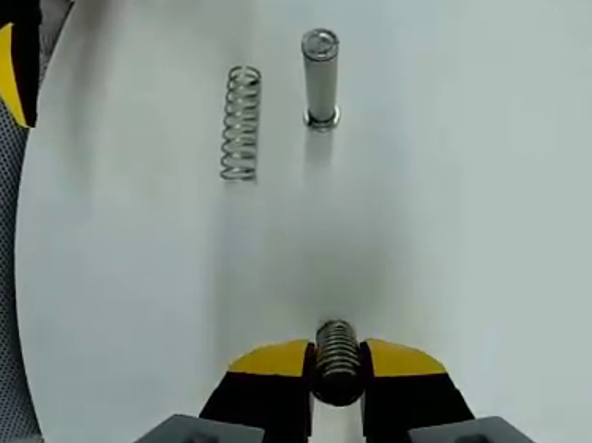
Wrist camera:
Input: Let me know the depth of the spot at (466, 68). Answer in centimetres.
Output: 14.7
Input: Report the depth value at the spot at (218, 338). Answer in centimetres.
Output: 14.1
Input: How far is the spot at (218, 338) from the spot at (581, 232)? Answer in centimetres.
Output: 19.3
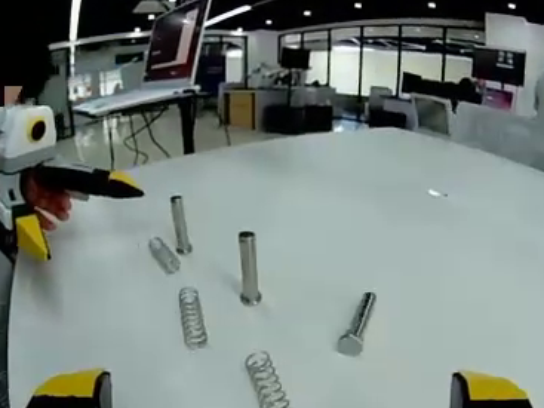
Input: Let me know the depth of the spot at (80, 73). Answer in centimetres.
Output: 469.3
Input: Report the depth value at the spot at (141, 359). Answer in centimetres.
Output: 17.5
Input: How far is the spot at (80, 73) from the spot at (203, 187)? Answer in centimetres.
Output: 595.8
